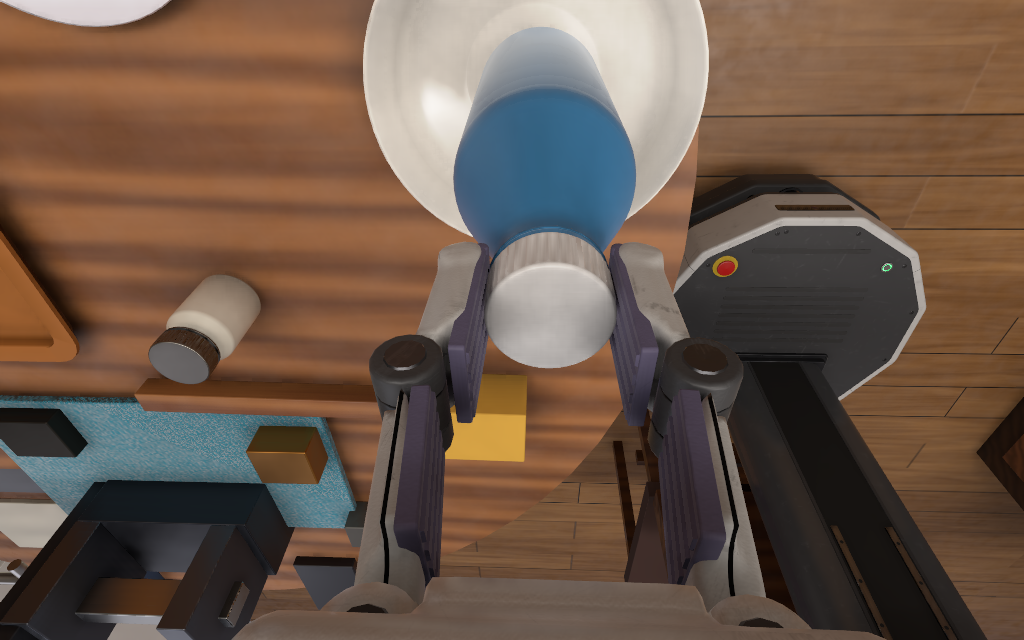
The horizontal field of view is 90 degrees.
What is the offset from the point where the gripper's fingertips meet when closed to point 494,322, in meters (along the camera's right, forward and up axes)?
(-0.014, -0.004, -0.003)

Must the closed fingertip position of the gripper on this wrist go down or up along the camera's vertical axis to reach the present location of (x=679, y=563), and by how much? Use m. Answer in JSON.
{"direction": "down", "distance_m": 0.042}

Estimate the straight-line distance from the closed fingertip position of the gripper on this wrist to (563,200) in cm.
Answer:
3.6

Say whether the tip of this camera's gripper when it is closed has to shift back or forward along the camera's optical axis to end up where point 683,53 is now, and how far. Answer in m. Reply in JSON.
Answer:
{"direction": "forward", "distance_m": 0.166}

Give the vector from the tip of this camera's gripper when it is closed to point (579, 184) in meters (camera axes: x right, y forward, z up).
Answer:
(0.011, 0.020, 0.038)

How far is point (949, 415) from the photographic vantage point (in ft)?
5.241

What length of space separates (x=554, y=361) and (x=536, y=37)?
0.189m

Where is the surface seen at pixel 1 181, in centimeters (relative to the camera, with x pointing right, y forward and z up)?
(-40.7, 41.2, 11.0)

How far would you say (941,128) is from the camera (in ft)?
3.525

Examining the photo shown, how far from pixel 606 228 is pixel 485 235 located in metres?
0.039

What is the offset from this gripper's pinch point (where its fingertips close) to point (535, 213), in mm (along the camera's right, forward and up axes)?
(-3, 12, 28)

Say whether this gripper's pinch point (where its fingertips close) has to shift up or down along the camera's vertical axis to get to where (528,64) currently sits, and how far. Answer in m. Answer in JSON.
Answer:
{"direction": "up", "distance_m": 0.101}

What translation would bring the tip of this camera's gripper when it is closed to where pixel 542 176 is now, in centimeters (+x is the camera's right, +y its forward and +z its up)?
(-0.1, 1.9, 4.0)

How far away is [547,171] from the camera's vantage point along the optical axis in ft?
0.511

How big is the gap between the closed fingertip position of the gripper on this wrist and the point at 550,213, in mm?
30

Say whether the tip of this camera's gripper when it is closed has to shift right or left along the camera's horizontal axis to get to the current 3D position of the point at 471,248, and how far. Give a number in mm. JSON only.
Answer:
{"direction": "left", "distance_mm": 20}

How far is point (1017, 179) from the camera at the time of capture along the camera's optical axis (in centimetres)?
113.4

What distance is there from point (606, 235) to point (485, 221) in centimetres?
3.9

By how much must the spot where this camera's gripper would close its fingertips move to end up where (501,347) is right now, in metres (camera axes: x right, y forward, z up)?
(-0.013, 0.001, -0.010)

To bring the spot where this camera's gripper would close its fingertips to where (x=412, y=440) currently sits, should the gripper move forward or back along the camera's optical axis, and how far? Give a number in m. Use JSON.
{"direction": "back", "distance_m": 0.048}
